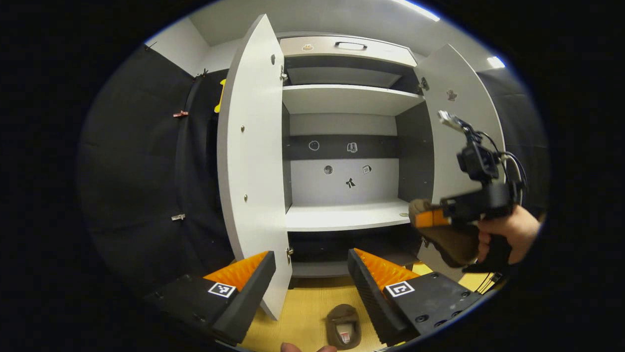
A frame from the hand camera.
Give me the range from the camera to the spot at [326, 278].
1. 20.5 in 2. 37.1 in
1.
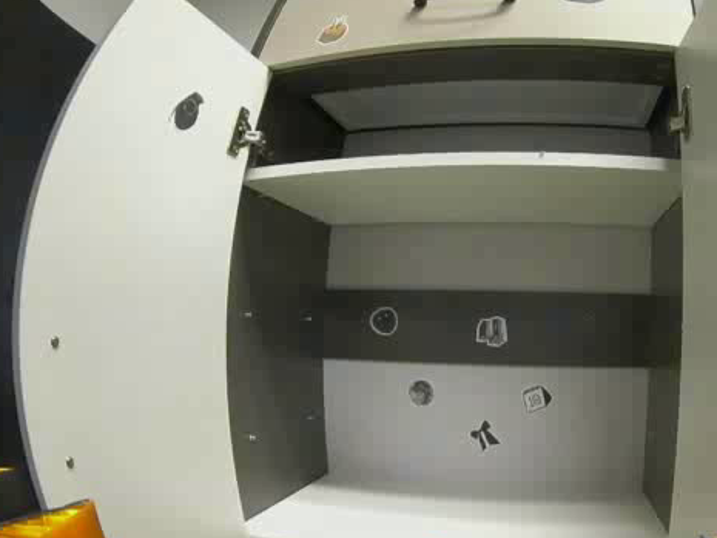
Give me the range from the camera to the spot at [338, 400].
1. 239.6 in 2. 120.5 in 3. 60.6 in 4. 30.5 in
4.
